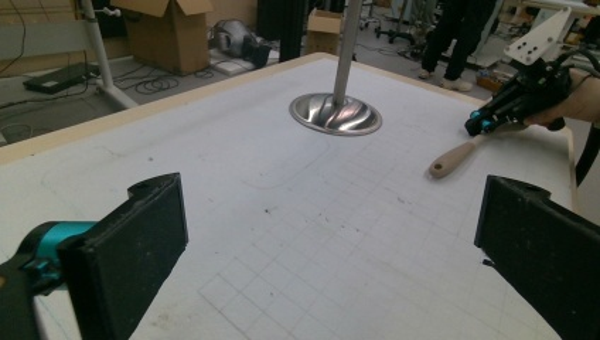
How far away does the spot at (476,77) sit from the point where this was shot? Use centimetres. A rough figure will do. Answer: Maybe 290 cm.
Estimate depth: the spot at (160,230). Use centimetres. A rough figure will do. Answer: Roughly 7 cm from the viewpoint.
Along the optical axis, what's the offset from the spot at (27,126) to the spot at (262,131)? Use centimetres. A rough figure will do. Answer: Close to -108 cm.
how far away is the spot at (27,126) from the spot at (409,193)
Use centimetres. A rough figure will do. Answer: Around 189 cm, point to point.
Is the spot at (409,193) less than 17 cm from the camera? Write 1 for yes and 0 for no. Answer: 0
